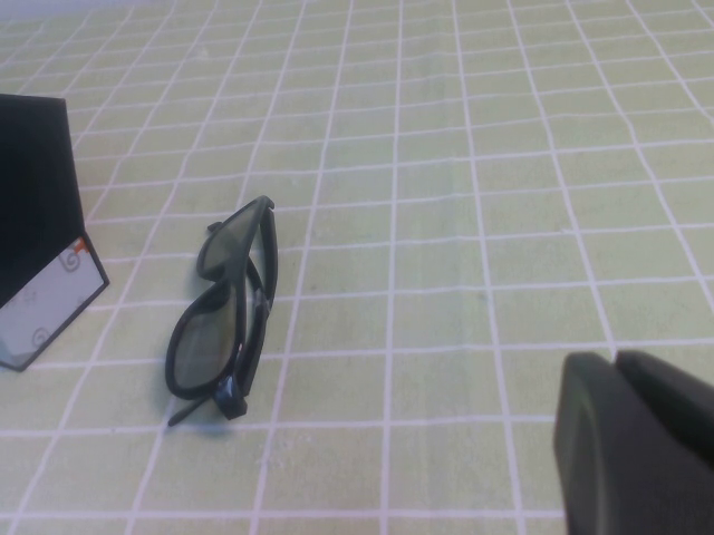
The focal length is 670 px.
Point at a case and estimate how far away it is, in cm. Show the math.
Position in the image: (44, 301)
Edge pixels: (54, 98), (54, 339)
Apparent size = 339 - 98 = 241 px
True size: about 11.9 cm
Distance = focal length * true size / apparent size = 670 * 11.9 / 241 = 33.1 cm
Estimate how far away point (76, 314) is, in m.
0.353
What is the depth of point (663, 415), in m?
0.094
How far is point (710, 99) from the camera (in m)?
0.427
